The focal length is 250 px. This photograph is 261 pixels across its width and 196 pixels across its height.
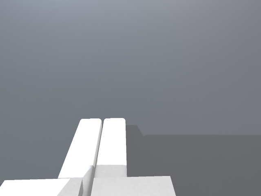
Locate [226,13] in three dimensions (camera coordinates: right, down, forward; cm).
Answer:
(4.6, -4.0, 12.0)

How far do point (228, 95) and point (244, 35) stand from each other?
0.030 meters

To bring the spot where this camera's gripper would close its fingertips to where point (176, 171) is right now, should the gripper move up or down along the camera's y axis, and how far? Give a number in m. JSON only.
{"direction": "down", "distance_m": 0.023}

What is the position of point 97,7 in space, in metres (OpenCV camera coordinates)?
(-0.016, -0.042, 0.119)

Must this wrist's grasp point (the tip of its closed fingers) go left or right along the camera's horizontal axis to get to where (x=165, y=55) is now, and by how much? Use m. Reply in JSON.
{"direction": "right", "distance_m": 0.029}

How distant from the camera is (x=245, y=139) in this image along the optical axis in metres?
0.136

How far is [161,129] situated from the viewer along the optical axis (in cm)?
13.3

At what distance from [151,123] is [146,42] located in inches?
1.63

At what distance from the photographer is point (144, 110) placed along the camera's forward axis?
13.1 cm

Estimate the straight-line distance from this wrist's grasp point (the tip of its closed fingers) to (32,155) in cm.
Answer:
4.8

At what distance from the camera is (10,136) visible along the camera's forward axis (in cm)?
13.2

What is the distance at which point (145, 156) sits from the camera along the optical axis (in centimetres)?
13.7

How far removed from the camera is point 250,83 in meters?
0.129

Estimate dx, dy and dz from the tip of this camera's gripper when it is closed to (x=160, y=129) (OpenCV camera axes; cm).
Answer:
(2.8, 0.0, 2.0)

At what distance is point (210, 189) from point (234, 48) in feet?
0.256

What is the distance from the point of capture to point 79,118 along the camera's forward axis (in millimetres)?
131

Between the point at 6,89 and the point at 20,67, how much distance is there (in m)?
0.013

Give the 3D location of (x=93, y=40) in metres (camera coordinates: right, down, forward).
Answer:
(-0.018, -0.028, 0.122)

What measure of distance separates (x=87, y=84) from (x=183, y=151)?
62 millimetres

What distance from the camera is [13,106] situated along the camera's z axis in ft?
0.422

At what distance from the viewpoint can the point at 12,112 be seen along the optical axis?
0.129 metres
